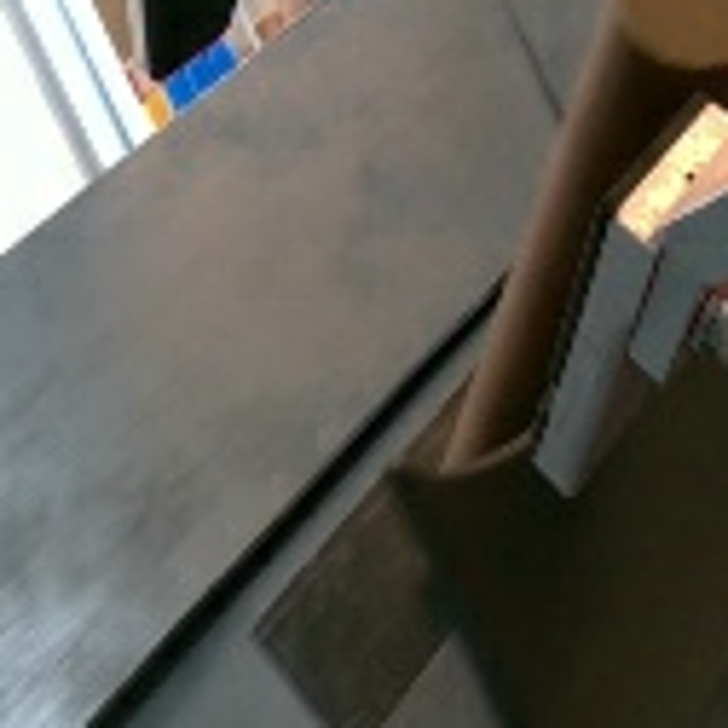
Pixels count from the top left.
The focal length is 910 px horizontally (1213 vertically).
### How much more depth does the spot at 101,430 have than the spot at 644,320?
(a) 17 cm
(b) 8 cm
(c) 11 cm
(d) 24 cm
(d)

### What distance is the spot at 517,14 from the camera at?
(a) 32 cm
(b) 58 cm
(b)

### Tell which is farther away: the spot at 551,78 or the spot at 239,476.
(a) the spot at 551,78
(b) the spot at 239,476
(a)

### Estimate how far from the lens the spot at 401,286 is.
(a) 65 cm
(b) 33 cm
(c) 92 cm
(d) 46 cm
(d)

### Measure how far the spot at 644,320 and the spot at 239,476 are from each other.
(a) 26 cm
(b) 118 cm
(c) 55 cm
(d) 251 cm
(a)

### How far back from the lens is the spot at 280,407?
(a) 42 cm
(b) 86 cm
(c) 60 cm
(a)

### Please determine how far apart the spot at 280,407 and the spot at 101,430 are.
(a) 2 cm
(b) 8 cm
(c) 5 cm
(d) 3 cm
(b)

